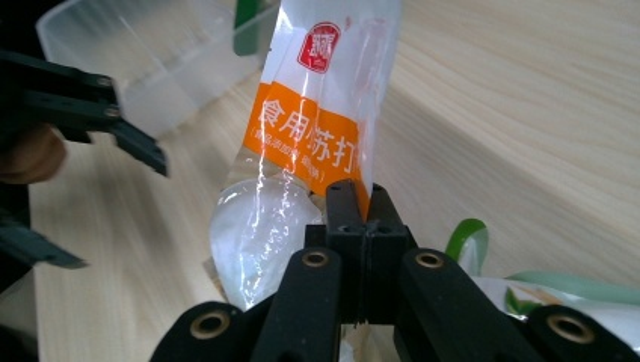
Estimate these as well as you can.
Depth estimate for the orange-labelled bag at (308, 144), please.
Maybe 14.1 centimeters.
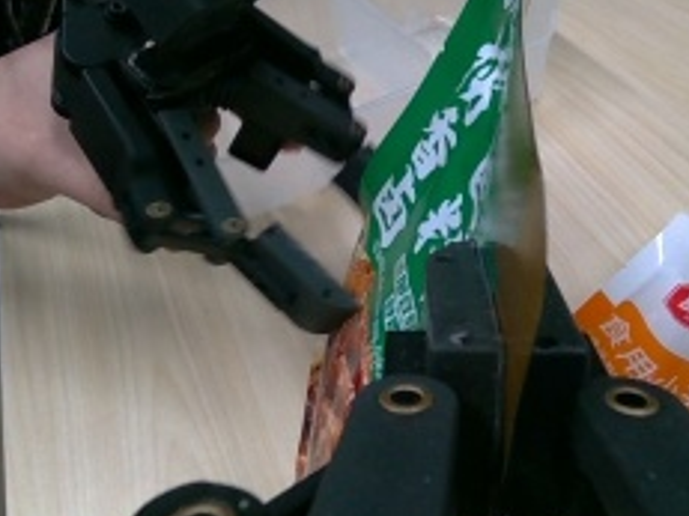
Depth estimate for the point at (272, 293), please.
Maybe 21.8 centimeters.
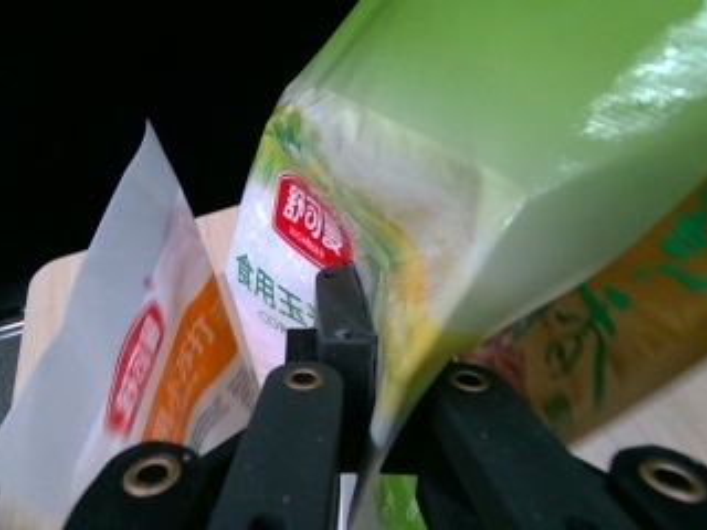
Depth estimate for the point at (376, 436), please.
Maybe 7.8 centimeters.
